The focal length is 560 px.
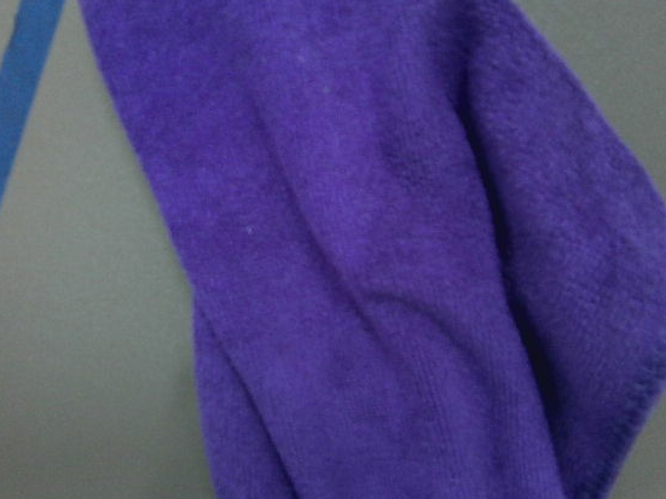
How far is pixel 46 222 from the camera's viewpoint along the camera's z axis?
0.457 feet

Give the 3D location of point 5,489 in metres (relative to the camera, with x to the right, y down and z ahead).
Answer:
(-0.084, 0.062, 0.146)

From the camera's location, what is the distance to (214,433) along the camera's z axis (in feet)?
0.441

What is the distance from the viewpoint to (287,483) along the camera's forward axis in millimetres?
135

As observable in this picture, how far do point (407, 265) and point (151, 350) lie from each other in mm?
68

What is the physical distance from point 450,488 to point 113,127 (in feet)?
0.385

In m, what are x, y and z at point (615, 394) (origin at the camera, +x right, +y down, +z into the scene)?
(0.059, 0.030, 0.114)

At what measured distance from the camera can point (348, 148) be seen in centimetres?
12.0

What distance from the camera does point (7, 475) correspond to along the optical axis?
0.476 ft

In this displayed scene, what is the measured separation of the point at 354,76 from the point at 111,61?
2.15 inches

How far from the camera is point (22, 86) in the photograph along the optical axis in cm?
13.7

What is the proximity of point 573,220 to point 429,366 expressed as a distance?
44 mm

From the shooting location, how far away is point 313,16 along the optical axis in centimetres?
11.9

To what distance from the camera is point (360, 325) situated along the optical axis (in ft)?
0.423

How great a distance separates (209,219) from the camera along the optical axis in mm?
128

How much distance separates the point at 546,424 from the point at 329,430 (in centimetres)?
5.1

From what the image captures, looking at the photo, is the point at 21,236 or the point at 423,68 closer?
the point at 423,68

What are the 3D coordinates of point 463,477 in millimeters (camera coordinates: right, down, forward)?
(30, 53, 128)

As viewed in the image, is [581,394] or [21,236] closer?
[581,394]

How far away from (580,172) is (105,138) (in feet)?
0.359
